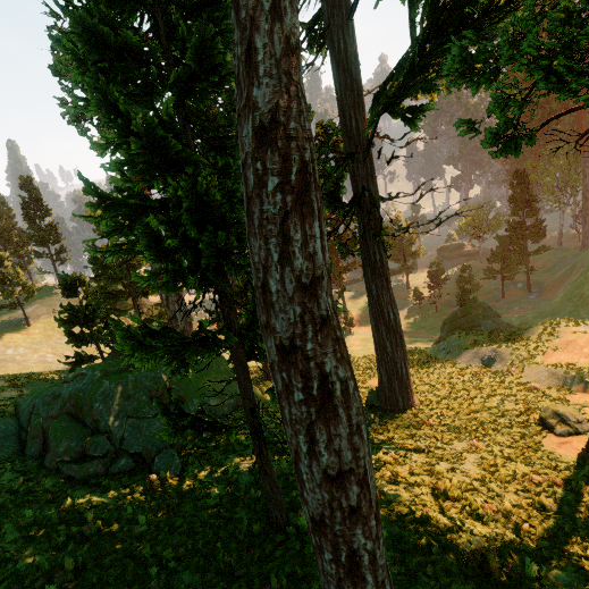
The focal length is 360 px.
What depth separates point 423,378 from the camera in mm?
26489

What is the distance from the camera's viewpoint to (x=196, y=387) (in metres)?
22.8

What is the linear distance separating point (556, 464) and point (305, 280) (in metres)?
14.3

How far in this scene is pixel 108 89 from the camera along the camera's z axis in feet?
19.8

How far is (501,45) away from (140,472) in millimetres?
17051

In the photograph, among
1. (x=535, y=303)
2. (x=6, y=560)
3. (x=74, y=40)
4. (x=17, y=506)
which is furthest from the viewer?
(x=535, y=303)

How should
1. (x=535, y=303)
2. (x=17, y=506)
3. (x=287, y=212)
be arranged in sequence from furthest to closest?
(x=535, y=303) > (x=17, y=506) > (x=287, y=212)

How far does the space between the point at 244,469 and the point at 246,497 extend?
2689mm

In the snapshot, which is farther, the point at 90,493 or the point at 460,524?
the point at 90,493

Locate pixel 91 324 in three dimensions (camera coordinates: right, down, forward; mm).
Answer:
(-13480, 1999, 23160)

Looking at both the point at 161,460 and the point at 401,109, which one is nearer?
the point at 161,460

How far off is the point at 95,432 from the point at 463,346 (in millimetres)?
26895

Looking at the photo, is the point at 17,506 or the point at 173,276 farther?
the point at 17,506

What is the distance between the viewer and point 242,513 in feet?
33.2

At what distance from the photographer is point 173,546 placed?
8.43 metres

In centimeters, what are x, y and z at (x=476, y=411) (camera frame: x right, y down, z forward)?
(916, 600, 1868)

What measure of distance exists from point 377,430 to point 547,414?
707 cm

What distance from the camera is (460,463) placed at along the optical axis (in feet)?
42.3

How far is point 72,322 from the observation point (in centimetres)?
2422

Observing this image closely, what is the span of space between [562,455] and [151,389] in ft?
53.2

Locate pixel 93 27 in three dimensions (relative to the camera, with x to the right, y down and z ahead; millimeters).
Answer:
(-3078, -4044, 5636)

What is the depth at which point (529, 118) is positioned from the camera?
62.0 meters

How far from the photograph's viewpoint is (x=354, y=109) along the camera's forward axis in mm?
18594
